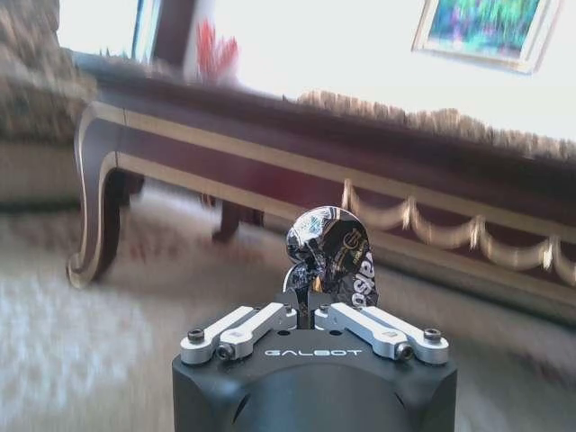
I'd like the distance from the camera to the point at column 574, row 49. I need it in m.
2.204 meters.

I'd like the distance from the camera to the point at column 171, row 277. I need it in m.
1.014 meters.

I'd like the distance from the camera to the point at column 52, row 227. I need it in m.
1.155 meters.

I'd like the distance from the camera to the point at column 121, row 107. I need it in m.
0.749 meters.

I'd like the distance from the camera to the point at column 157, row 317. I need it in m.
0.781 meters.

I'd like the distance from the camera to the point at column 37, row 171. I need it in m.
1.160 meters.

